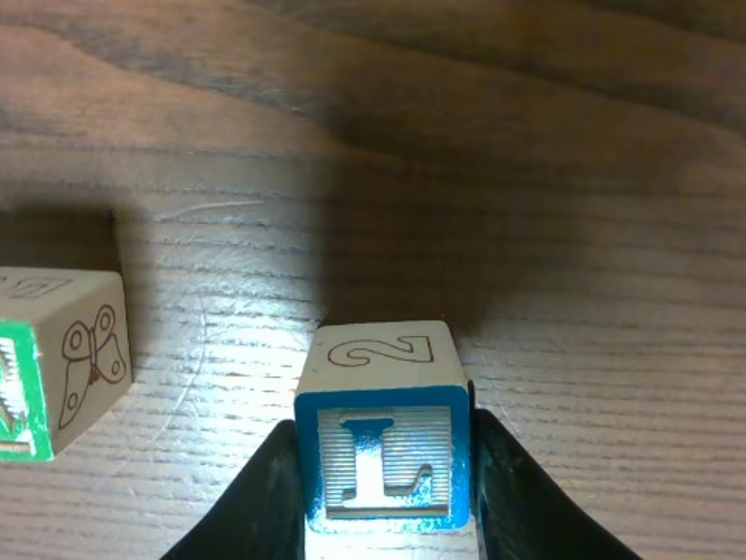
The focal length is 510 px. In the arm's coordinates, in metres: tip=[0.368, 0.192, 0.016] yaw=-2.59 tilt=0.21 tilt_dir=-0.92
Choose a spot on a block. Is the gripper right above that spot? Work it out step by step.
Block: pixel (381, 405)
Going straight down, the gripper lands at: (373, 463)
Offset right in the picture ≈ 0.002 m
Offset up in the picture ≈ 0.014 m
Picture right, in the arm's axes = (cos(yaw), sin(yaw)) = (cos(-2.59), sin(-2.59)) = (-0.852, -0.524)
Picture up, in the arm's axes = (-sin(yaw), cos(yaw)) = (0.524, -0.852)
Move = offset right * picture right + offset up * picture up = 0.002 * (-0.852, -0.524) + 0.014 * (0.524, -0.852) = (0.006, -0.013) m
Target = tip + move = (0.368, 0.192) + (0.006, -0.013) = (0.374, 0.179) m
Length of the move = sqrt(0.006^2 + (-0.013)^2) = 0.014 m
Lined up (within 0.02 m)? 0.014 < 0.02, so yes
